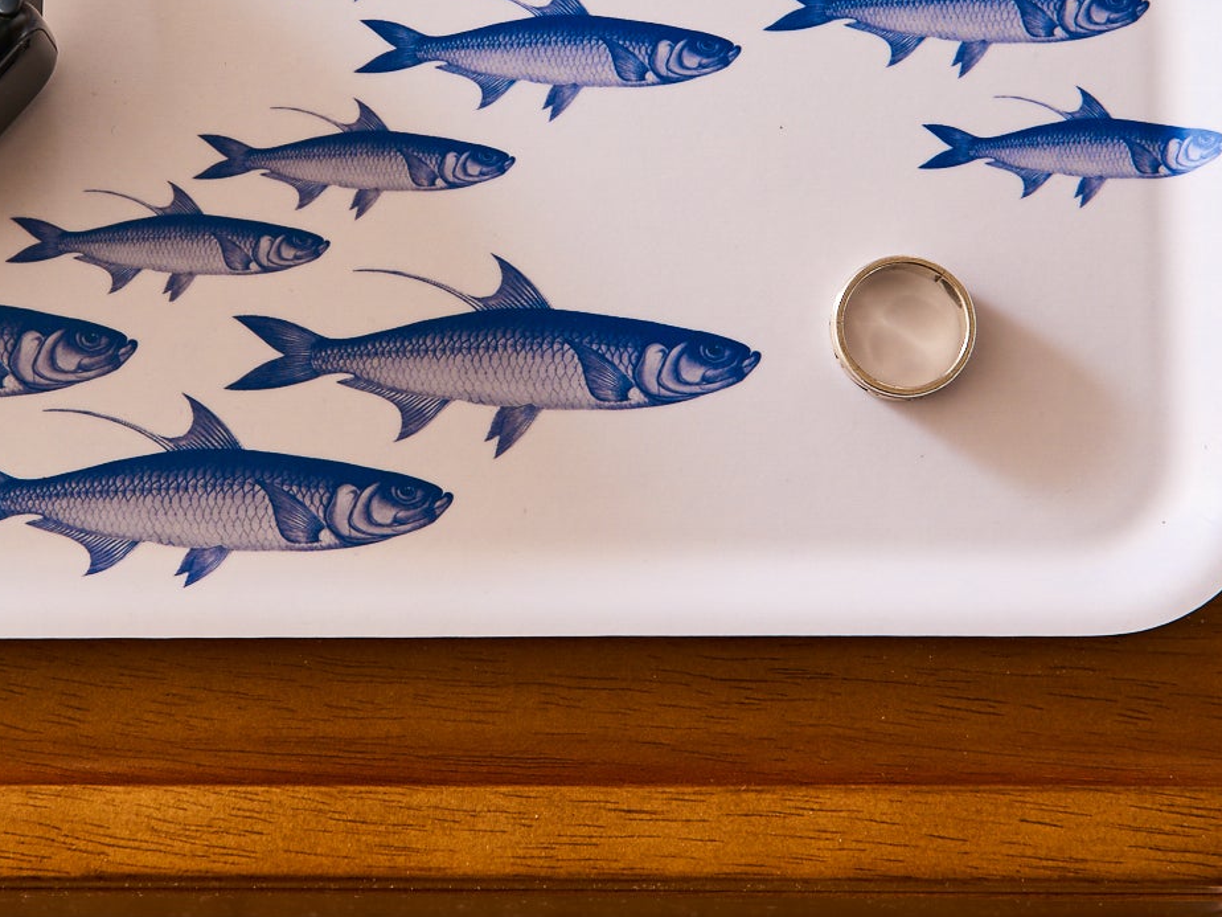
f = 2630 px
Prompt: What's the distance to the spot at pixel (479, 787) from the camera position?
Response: 41.7 centimetres

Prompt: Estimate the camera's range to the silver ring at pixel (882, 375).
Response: 44.0 centimetres

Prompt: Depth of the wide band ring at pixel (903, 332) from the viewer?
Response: 44.3 centimetres

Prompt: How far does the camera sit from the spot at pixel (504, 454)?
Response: 44.1 centimetres

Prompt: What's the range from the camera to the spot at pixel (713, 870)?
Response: 41.8 centimetres

